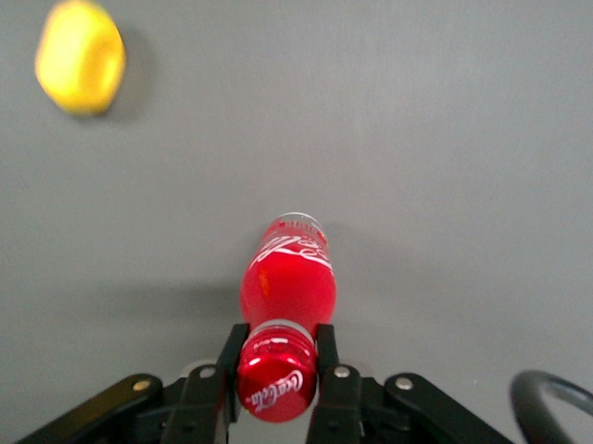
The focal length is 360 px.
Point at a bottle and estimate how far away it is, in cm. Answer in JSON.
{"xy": [287, 296], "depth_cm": 15.0}
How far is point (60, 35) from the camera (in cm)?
25.8
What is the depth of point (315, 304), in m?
0.154
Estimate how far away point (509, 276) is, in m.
0.349
